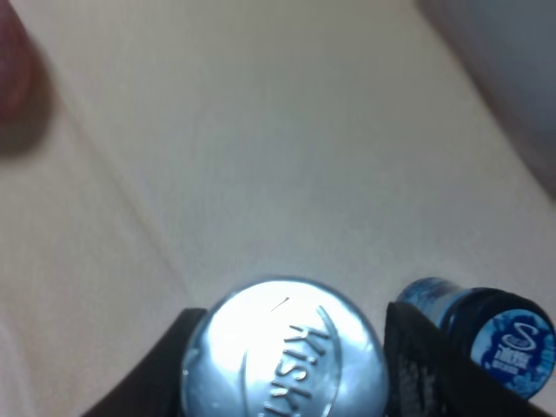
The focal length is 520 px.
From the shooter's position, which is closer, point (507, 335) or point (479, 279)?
point (507, 335)

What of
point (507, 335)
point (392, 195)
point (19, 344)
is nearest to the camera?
point (507, 335)

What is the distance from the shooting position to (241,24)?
297 mm

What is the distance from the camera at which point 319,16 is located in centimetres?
30.5

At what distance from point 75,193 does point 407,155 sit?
7.27 inches

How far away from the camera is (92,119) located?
280 millimetres

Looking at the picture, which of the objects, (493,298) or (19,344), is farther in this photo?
(19,344)

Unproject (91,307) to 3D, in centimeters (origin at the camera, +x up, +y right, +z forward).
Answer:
(-4.9, -9.6, 27.4)

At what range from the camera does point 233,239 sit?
0.286m

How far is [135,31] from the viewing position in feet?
0.945

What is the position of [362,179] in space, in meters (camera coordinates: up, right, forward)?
(0.019, 0.049, 0.298)

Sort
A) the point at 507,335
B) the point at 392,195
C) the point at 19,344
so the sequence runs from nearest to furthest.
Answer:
the point at 507,335, the point at 19,344, the point at 392,195

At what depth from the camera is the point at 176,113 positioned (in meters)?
0.287

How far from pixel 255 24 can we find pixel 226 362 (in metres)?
0.245

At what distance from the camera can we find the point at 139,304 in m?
0.277

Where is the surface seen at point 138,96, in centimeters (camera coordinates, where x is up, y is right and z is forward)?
(6.2, -7.5, 28.5)

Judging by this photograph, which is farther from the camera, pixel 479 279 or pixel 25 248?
pixel 479 279

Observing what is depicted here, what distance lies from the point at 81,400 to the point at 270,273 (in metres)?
0.117

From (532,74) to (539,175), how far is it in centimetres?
6.0

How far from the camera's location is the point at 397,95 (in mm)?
305

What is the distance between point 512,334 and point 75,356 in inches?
8.28

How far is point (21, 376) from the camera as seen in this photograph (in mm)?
269

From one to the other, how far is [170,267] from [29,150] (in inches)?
3.72
